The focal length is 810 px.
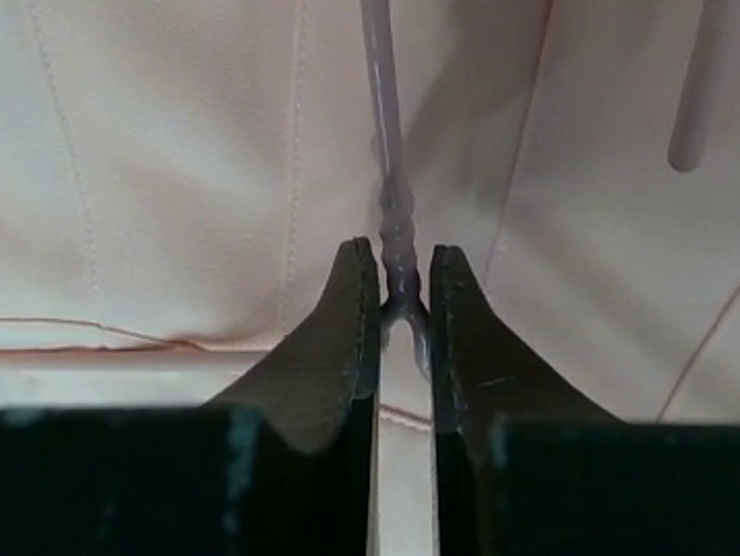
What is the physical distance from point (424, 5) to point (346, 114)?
2.9 centimetres

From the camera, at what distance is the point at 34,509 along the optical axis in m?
0.04

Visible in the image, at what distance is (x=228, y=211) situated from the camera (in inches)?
7.01

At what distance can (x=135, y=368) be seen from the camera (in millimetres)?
217

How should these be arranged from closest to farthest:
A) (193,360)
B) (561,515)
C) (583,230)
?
(561,515)
(583,230)
(193,360)

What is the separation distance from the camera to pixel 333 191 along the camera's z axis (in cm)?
16.9

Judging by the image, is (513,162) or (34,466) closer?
(34,466)

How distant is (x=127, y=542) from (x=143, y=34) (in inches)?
5.23

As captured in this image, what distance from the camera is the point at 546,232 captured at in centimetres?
16.5

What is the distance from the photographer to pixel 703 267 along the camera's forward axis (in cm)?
16.1

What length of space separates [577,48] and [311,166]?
0.192 feet

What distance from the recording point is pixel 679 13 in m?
0.13

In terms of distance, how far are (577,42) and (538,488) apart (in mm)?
115

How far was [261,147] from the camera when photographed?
0.544 feet

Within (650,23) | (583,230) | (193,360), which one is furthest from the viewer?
(193,360)

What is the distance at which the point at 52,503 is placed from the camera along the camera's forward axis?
0.04m

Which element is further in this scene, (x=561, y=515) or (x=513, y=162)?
(x=513, y=162)

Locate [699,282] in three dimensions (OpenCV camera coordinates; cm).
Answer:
(6.6, 0.0, 16.4)

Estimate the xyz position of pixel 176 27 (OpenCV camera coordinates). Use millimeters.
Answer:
(-36, -47, 151)

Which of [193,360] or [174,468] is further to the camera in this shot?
[193,360]

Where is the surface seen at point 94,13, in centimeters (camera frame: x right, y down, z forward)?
(-5.2, -5.0, 15.2)

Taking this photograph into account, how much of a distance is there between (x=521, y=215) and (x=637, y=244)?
24mm
